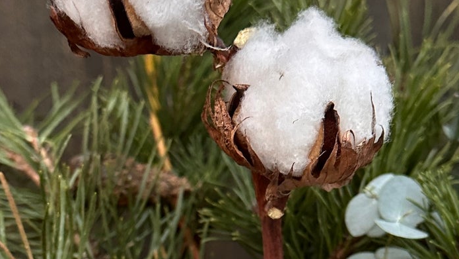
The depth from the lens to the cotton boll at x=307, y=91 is 13in.
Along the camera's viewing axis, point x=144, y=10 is 13in out.
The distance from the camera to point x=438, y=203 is 17in.
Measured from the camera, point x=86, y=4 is 14in away.
